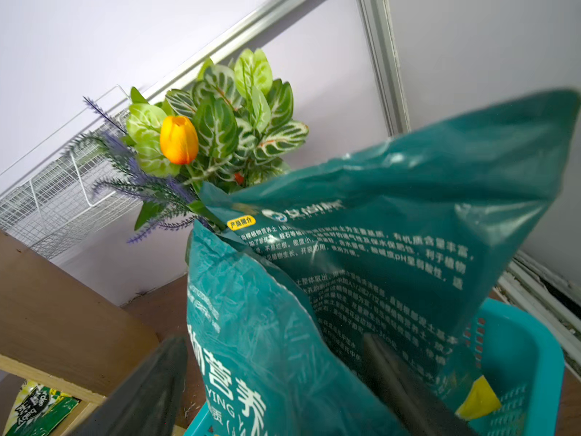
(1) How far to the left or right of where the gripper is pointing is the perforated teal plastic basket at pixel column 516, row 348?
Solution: Close to 21.0 cm to the right.
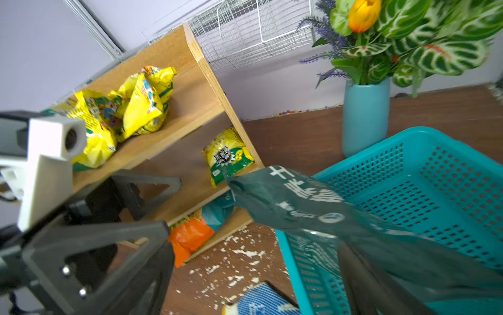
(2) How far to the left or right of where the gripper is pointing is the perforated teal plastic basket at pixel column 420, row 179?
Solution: Close to 34.3 cm to the right.
